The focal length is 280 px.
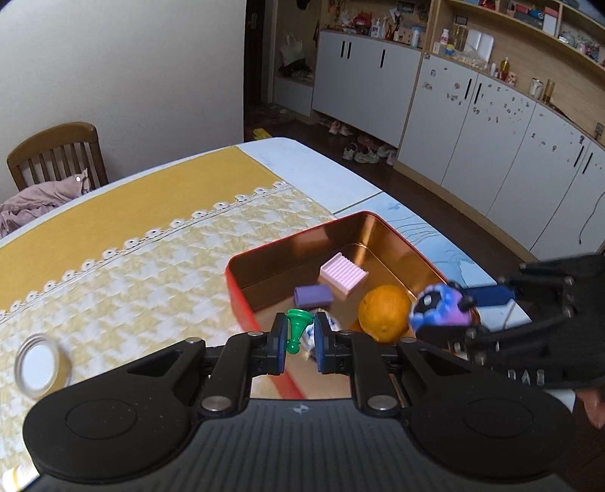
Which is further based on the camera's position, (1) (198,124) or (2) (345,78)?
(2) (345,78)

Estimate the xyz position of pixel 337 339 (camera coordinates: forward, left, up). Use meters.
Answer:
(0.111, -0.015, -0.035)

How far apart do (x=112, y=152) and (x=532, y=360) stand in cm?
127.1

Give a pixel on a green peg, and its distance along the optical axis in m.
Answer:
(296,327), 0.149 m

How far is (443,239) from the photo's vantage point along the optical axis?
400 mm

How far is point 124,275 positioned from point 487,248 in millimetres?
1872

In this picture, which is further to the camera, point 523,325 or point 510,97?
point 510,97

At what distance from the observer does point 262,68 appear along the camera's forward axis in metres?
2.592

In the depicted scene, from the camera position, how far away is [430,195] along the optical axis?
1.863 m

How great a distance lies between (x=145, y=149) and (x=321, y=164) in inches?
34.85

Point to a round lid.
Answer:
(37, 365)

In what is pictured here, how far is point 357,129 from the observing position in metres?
2.343

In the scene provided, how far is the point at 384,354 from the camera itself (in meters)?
0.091

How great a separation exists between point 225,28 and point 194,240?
107.0 centimetres

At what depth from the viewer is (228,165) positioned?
482mm

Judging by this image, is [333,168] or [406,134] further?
[406,134]

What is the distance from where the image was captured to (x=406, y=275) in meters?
0.309

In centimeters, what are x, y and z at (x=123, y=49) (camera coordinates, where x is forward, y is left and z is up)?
(67.6, 64.1, 73.8)

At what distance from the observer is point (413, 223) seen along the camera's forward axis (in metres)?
0.420

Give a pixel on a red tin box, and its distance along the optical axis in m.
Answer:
(241, 299), 0.222 m
